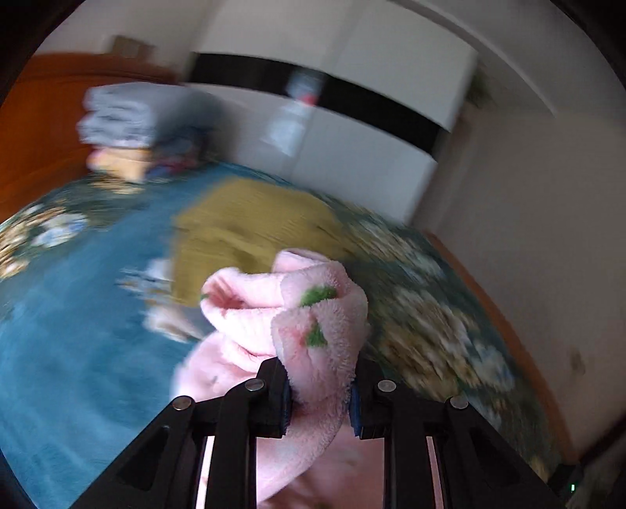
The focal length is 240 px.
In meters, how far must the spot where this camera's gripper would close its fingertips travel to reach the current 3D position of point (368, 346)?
0.325

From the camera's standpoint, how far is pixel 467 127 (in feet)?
7.812

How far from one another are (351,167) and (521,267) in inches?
68.07

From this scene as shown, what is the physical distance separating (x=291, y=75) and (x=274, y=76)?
119mm

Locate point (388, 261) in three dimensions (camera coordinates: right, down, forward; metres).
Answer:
(0.251, -0.045, 0.809)

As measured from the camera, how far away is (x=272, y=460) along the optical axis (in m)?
0.084

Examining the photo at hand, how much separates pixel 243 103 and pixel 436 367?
181.1 cm

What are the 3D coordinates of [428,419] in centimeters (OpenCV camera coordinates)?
(3.6, 4.7, 6.1)

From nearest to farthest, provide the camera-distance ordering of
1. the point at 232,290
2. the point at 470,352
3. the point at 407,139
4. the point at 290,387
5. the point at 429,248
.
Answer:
the point at 290,387 < the point at 232,290 < the point at 470,352 < the point at 429,248 < the point at 407,139

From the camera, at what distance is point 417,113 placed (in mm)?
1351

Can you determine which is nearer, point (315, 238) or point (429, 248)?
point (315, 238)

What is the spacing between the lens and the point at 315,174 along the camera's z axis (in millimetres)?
1621

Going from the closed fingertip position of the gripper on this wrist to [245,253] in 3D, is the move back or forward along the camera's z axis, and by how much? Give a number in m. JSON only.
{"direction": "forward", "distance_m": 0.133}

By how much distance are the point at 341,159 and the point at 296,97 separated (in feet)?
1.858

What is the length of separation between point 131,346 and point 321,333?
0.324 metres

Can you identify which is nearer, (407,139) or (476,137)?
(407,139)

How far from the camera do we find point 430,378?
0.396 meters

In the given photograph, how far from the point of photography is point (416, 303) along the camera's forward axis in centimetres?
63.0

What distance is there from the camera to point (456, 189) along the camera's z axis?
2.768 meters

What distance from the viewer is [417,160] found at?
154.7 centimetres

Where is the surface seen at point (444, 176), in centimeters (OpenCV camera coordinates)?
(180.3, -138.0, 283.3)

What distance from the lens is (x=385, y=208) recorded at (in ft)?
5.748

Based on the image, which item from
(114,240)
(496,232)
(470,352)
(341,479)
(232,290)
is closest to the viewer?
(232,290)

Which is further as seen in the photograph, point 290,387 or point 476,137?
point 476,137

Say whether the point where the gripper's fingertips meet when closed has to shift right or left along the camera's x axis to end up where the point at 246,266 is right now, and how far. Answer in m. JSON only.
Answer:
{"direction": "left", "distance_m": 0.077}

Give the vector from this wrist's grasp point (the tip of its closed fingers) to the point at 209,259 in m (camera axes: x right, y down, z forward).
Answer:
(-0.124, -0.052, 0.129)

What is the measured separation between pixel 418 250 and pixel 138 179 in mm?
1282
